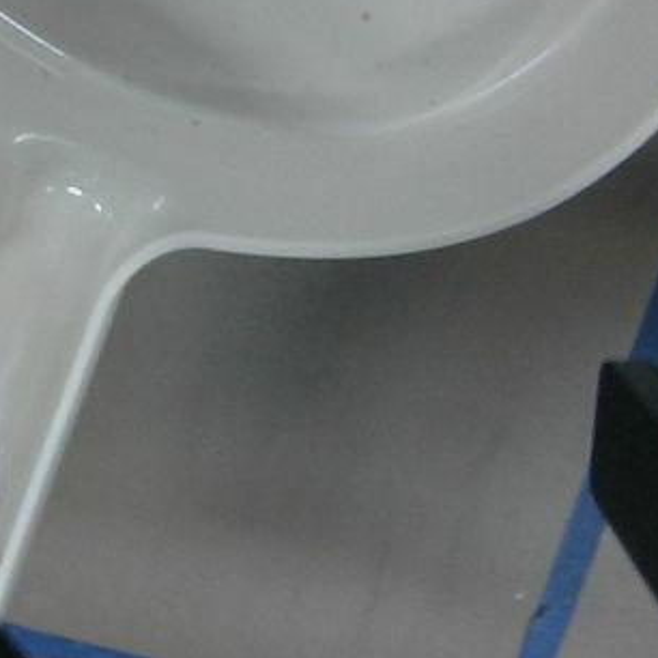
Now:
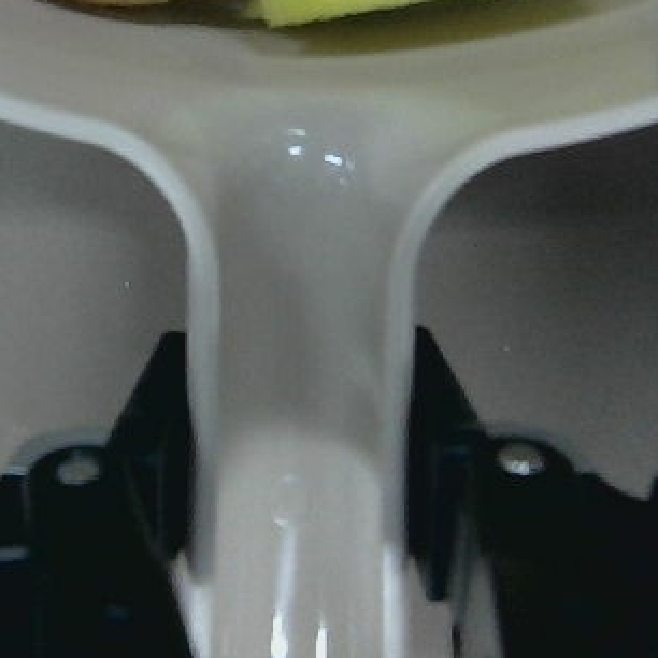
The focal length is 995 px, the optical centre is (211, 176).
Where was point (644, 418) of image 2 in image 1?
[428, 473]
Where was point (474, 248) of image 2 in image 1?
[333, 307]
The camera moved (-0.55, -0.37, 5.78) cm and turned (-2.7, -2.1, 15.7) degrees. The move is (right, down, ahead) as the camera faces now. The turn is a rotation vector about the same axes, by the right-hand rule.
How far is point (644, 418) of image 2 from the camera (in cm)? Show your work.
Same point in image 1: (428, 473)
Lens distortion: small
Corrected for the turn = (428, 473) rotated by (2.7, 2.1, -15.7) degrees = (530, 352)
Parallax in x = 530 − 644 = -114 px
Pixels from centre = 530 − 211 = 319 px
Depth = (focal length × move right − pixels from centre × move ahead) / parallax = (995 × (-0.55) − 319 × 5.78) / (-114) = (-547.25 − 1843.82) / (-114) = -2391.07 / (-114) = 21.0 cm
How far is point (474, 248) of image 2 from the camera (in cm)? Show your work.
Same point in image 1: (333, 307)
Lens distortion: small
Corrected for the turn = (333, 307) rotated by (2.7, 2.1, -15.7) degrees = (394, 218)
Parallax in x = 394 − 474 = -80 px
Pixels from centre = 394 − 211 = 183 px
Depth = (focal length × move right − pixels from centre × move ahead) / parallax = (995 × (-0.55) − 183 × 5.78) / (-80) = (-547.25 − 1057.74) / (-80) = -1604.99 / (-80) = 20.1 cm
